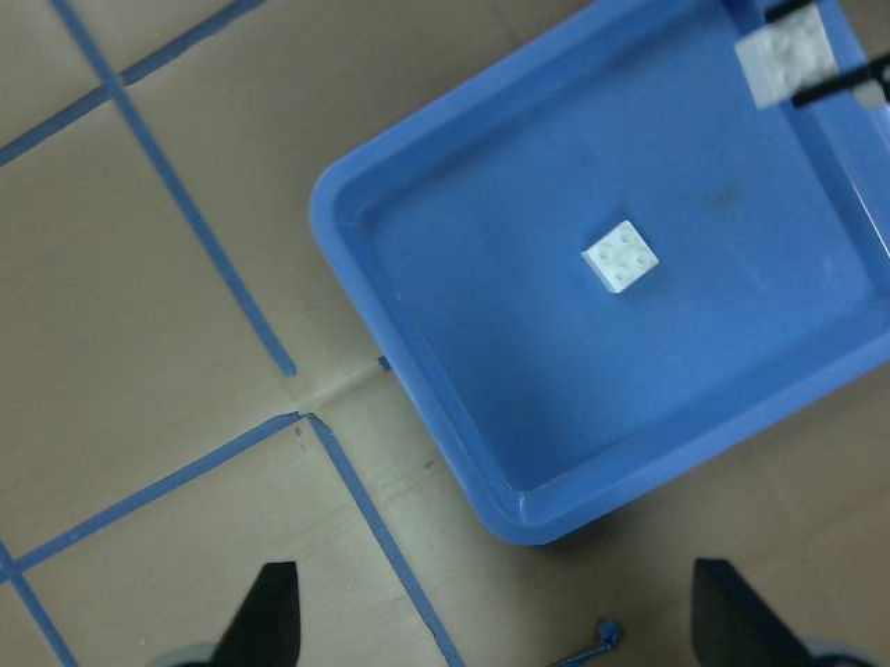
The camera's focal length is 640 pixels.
How far do the arm's fingertips sit from the blue tray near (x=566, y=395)? Report lengths in meters. Reply in plain English.
I estimate 0.273 m.
